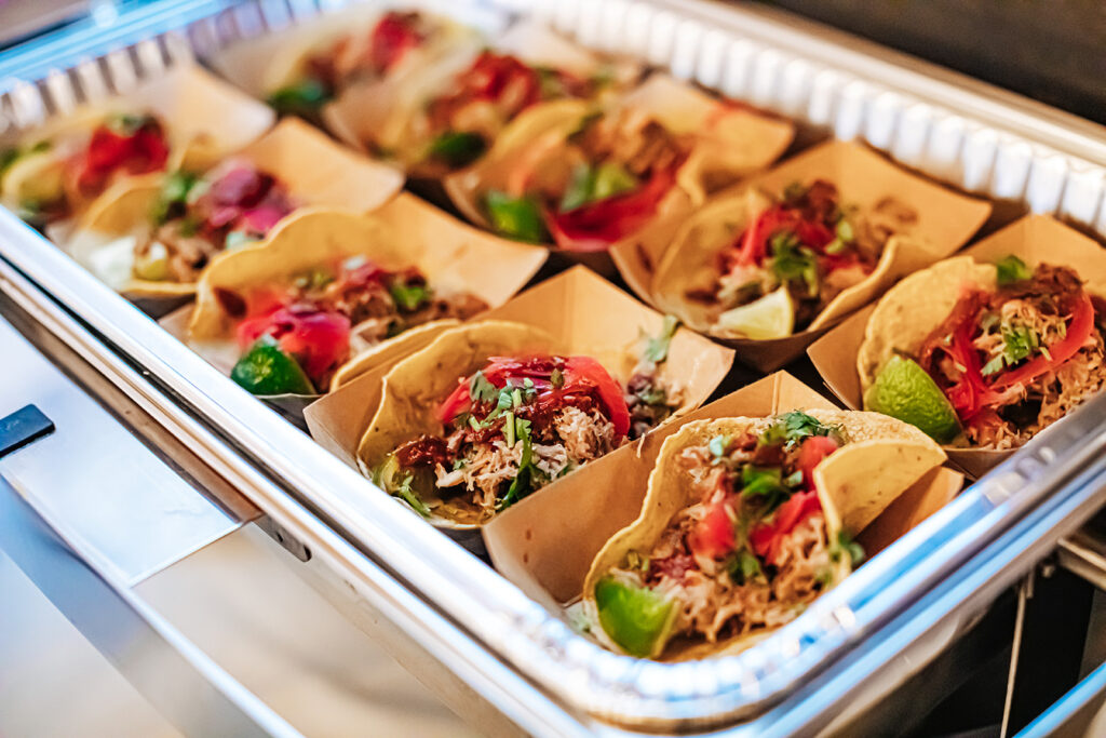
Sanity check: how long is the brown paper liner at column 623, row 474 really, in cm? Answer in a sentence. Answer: That's around 13.7 centimeters.
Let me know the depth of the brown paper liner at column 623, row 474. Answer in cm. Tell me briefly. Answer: Maybe 49.0 centimeters.
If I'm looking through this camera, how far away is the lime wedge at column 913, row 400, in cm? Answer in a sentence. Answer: The lime wedge at column 913, row 400 sits about 50.5 centimeters away.
